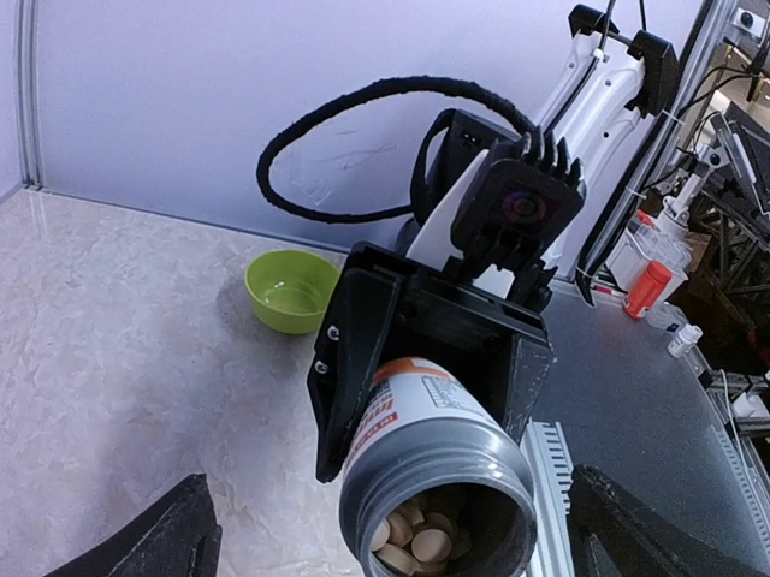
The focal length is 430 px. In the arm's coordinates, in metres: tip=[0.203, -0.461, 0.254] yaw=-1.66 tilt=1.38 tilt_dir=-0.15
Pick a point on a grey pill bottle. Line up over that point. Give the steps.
Grey pill bottle: pixel (445, 441)
Going straight down, the gripper lands at: (391, 499)
Offset right in the picture ≈ 0.009 m
Offset up in the picture ≈ 0.009 m
Picture right, in the arm's axes = (cos(yaw), sin(yaw)) = (cos(-1.66), sin(-1.66)) = (-0.089, -0.996)
Picture up, in the arm's axes = (-sin(yaw), cos(yaw)) = (0.996, -0.089)
Move = offset right × picture right + offset up × picture up = 0.009 × (-0.089, -0.996) + 0.009 × (0.996, -0.089) = (0.008, -0.010) m
Goal = tip + move = (0.203, -0.461) + (0.008, -0.010) = (0.211, -0.471) m
Distance to move = √(0.008² + (-0.010)²) = 0.013 m
Lined up before the move (within 0.02 m)? 0.013 < 0.02, so yes
